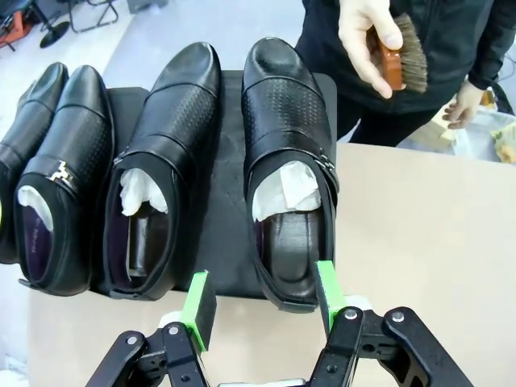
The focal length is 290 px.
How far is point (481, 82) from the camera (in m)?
0.459
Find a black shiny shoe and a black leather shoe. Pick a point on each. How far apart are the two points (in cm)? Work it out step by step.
Black shiny shoe: at (58, 199), depth ≈ 23.2 cm
Black leather shoe: at (284, 109), depth ≈ 24.3 cm
Offset in the image plane ≈ 22.6 cm
Depth offset = 24.3 - 23.2 = 1.1 cm
Total distance = √(offset in the image plane² + depth offset²) = √(22.6² + 1.1²) = 22.6 cm
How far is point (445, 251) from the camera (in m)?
0.353
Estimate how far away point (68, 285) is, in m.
0.247
